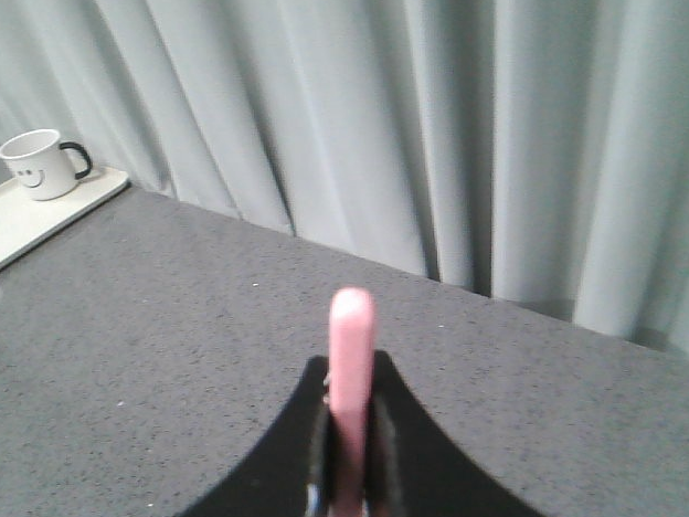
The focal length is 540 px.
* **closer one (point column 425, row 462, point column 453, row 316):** point column 425, row 462
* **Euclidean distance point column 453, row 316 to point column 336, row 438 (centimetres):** 51.5
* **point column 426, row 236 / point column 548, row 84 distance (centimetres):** 22.6
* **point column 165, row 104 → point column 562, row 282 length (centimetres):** 51.9
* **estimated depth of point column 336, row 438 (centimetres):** 8.1
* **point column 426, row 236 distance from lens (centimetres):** 62.4
